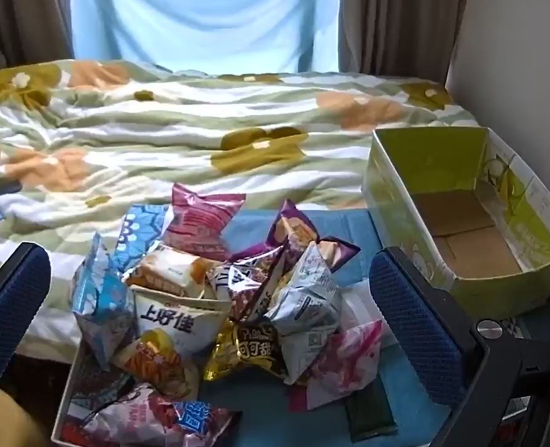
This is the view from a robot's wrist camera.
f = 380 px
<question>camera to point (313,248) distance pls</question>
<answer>I'd estimate 40.5cm.</answer>
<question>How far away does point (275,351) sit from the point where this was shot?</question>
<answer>The depth is 37.9cm.</answer>
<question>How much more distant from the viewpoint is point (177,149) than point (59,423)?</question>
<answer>Point (177,149) is 70.3cm farther back.</answer>
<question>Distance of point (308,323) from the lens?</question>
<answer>About 35.4cm.</answer>
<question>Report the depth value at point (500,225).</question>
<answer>The camera is 55.2cm from point (500,225).</answer>
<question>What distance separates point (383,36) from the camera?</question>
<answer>Around 138.8cm.</answer>
